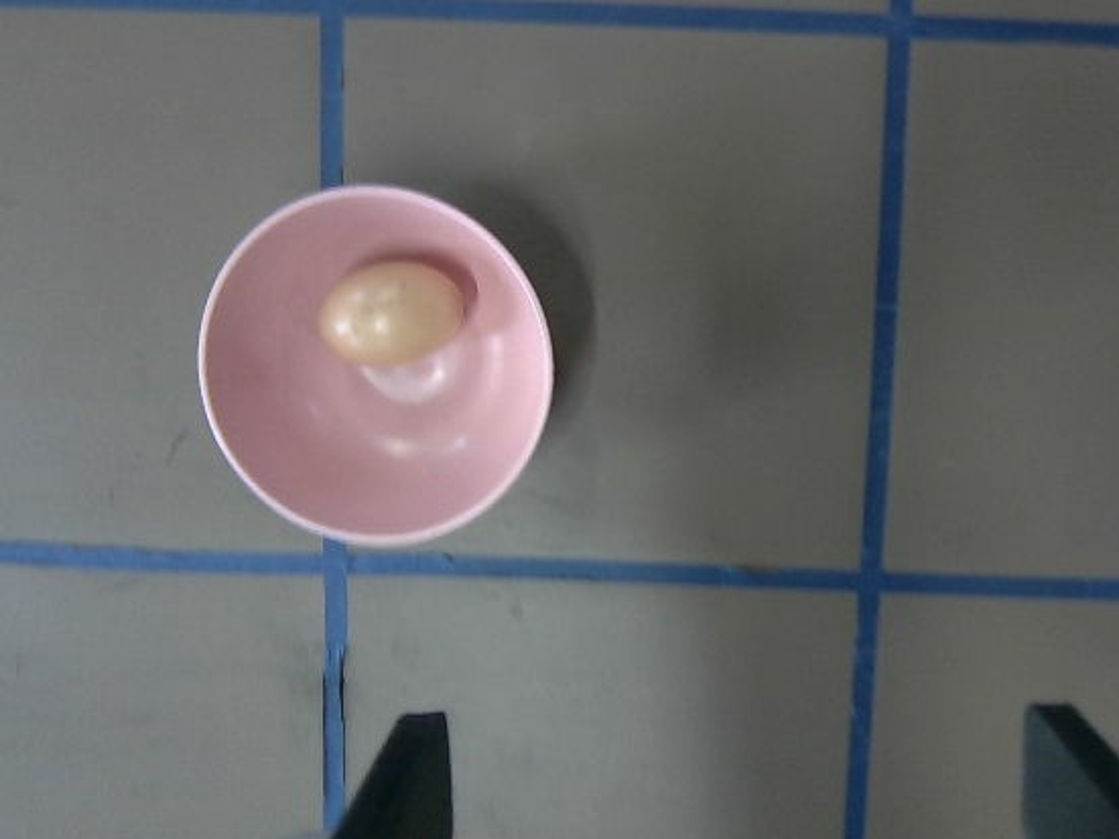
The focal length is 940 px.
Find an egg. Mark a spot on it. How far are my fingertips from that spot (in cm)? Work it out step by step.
Where the fingertips would meet: at (728, 730), depth ≈ 16.0 cm
Egg: at (390, 313), depth ≈ 37.9 cm
Forward = object depth − fingertip depth = 37.9 − 16.0 = 21.9 cm
Right of the fingertips ≈ -12.0 cm
Down from the fingertips ≈ -8.8 cm
Total distance = √(forward² + right² + down²) = √(21.9² + (-12.0)² + (-8.8)²) = 26.5 cm
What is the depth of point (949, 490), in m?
0.419
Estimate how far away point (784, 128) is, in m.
0.401
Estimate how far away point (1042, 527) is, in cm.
42.1
